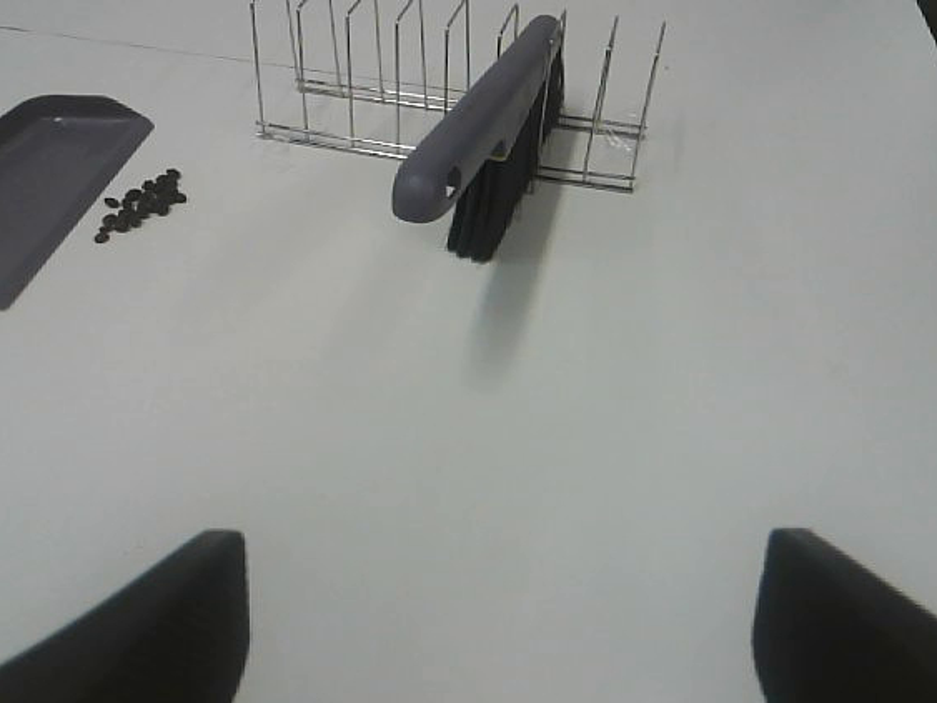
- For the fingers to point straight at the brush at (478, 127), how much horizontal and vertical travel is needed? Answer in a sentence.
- Aligning the claw with the brush at (478, 127) in the gripper's frame takes 6 mm left and 35 mm up.
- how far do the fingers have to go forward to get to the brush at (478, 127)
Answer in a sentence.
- Looking down the gripper's axis, the fingertips are behind the brush at (478, 127) by 365 mm.
